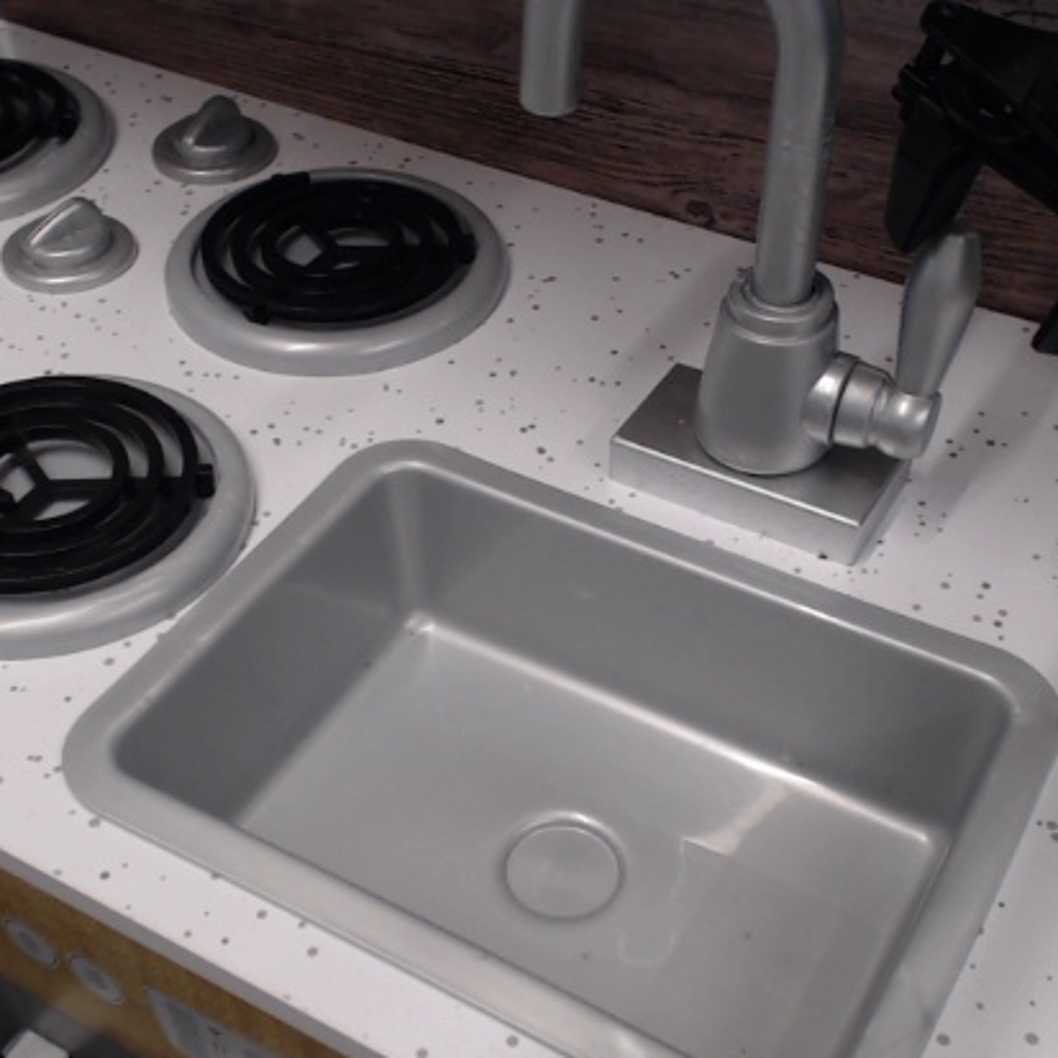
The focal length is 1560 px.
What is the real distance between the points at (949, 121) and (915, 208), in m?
0.03
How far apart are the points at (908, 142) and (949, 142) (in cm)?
1.4
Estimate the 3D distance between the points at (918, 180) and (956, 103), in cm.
2.5
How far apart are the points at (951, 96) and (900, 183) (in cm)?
3.0
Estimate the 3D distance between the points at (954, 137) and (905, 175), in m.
0.02
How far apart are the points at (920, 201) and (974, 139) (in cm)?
2.3
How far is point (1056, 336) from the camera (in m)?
0.44
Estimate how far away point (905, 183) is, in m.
0.44
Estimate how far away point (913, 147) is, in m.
0.43
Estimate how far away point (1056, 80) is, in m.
0.39
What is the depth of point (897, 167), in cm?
44.0
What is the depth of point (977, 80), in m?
0.42
